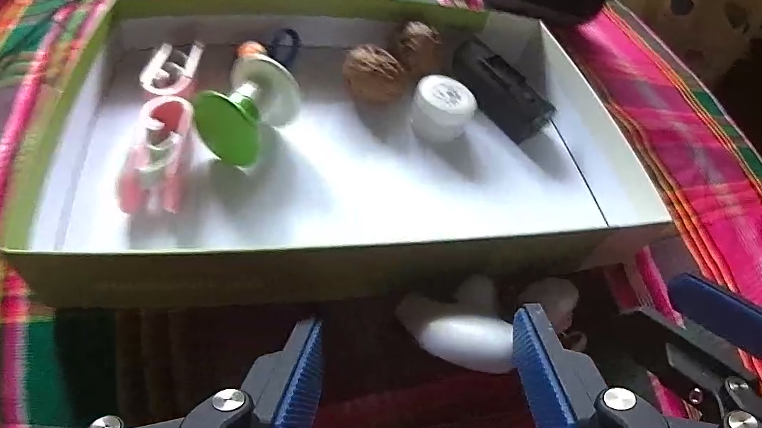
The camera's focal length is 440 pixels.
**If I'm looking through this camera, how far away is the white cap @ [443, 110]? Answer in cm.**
~18.8 cm.

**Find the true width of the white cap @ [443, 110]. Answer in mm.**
~27 mm.

